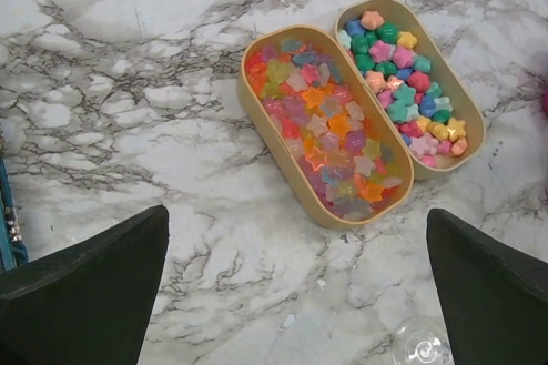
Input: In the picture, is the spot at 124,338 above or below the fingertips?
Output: In the picture, the spot at 124,338 is below the fingertips.
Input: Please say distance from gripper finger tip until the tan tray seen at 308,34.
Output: Close to 29.9 cm.
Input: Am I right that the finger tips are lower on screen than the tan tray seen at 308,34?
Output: Yes.
